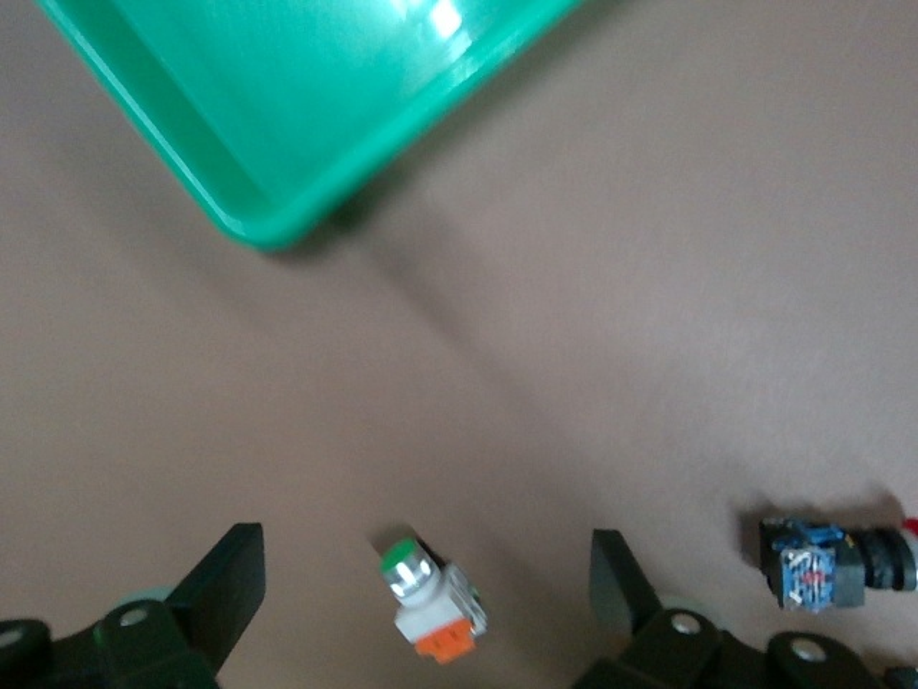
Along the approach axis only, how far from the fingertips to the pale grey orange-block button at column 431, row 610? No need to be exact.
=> Around 0.12 m.
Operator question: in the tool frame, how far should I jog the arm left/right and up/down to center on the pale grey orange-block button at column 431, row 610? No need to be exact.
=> 0.01 m left and 0.09 m down.
